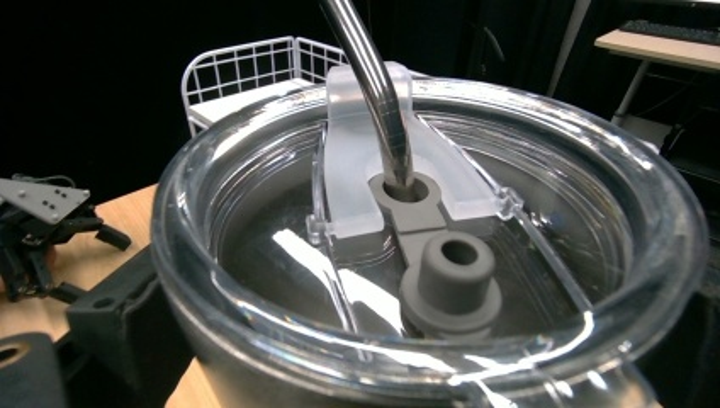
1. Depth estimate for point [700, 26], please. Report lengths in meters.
1.36m
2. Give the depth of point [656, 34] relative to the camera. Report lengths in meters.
1.31m
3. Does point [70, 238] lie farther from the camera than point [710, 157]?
No
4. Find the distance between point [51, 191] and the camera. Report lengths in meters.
0.40m
